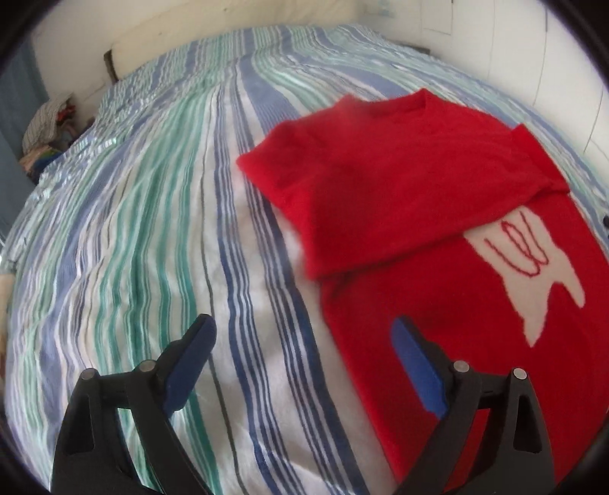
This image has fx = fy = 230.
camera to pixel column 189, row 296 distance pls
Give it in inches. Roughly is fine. approx. 6 inches
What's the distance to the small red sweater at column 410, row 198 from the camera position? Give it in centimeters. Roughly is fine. approx. 16 centimeters
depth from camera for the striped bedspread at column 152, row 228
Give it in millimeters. approx. 186 millimeters
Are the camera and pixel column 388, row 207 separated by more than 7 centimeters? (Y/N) Y
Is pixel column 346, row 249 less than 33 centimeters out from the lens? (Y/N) Y
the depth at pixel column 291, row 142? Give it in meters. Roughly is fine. approx. 0.21 meters
